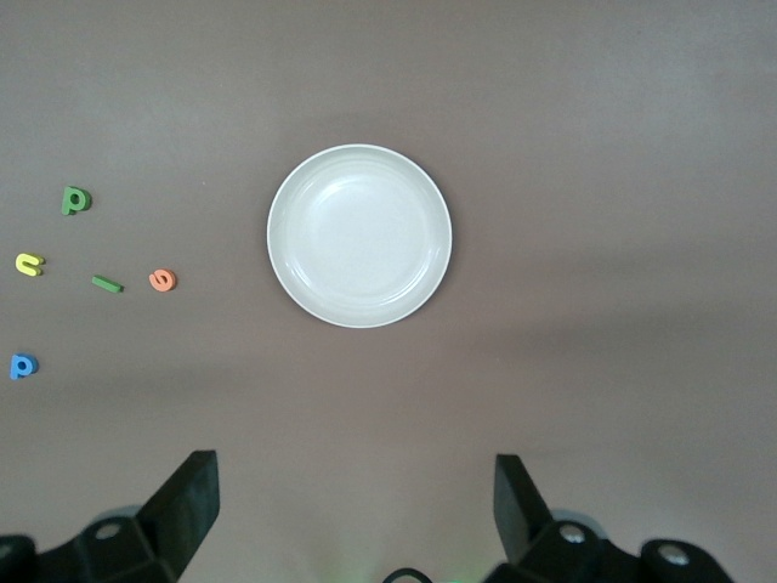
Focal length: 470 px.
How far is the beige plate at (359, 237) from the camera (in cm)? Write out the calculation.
Actual size ≈ 19.8 cm
Opposite edges: (267, 236), (452, 236)
Apparent size = 452 − 267 = 185 px
Distance = focal length × actual size / apparent size = 470 × 19.8 / 185 = 50.3 cm
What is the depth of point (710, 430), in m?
0.563
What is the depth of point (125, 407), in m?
0.583
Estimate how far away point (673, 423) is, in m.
0.563
